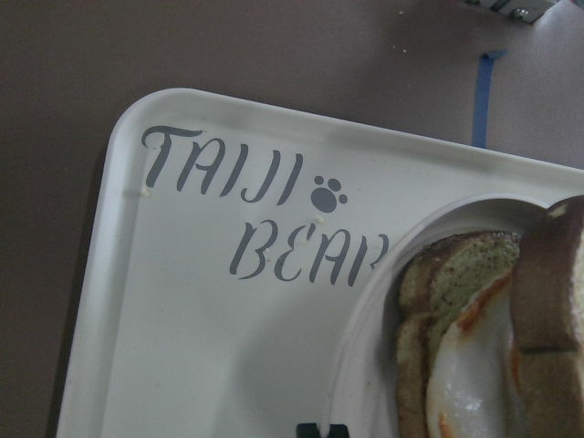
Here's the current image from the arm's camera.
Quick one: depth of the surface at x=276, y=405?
I'd estimate 0.202 meters.

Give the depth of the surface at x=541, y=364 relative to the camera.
That's 0.134 meters.

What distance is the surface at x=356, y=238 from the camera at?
Approximately 0.225 meters.

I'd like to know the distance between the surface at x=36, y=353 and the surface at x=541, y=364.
~0.194 meters

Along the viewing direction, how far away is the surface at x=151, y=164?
Somewhere near 0.201 meters.

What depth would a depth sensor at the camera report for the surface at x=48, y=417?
Depth: 0.178 meters.

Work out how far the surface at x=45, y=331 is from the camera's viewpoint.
Its depth is about 0.182 meters.

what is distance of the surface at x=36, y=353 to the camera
The depth is 0.180 meters.

